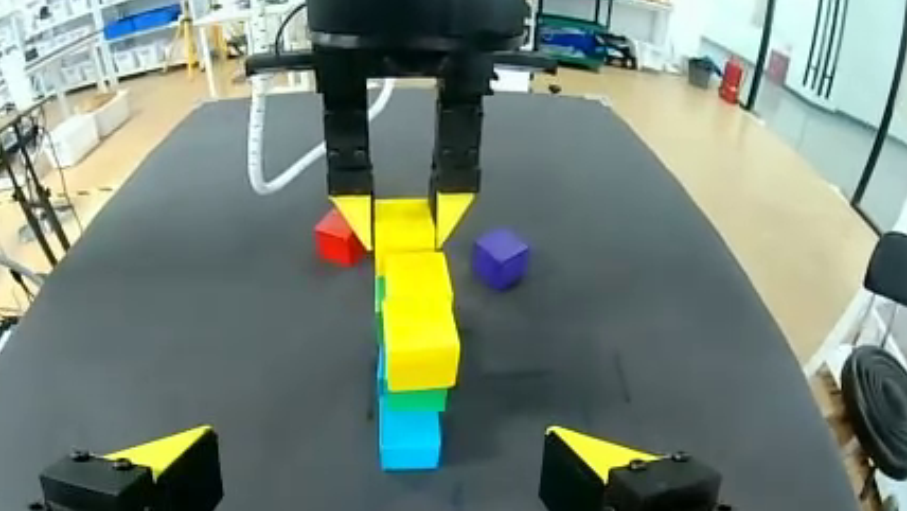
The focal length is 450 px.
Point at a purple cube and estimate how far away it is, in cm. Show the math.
Pixel: (499, 251)
Edges: (501, 230), (501, 289)
Span in the image = 289 - 230 = 59 px
Actual span ≈ 4.5 cm
Depth = focal length · actual span / span in the image = 450 · 4.5 / 59 = 34.3 cm
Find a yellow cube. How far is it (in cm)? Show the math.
Pixel: (418, 325)
Edges: (418, 301), (424, 388)
Span in the image = √((424 - 418)² + (388 - 301)²) = 87 px
Actual span ≈ 3.8 cm
Depth = focal length · actual span / span in the image = 450 · 3.8 / 87 = 19.7 cm
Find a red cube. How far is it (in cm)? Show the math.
Pixel: (333, 238)
Edges: (317, 222), (356, 261)
Span in the image = √((356 - 317)² + (261 - 222)²) = 55 px
Actual span ≈ 4.3 cm
Depth = focal length · actual span / span in the image = 450 · 4.3 / 55 = 35.2 cm
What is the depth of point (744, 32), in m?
3.123
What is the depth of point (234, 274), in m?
0.346
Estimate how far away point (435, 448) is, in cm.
21.3
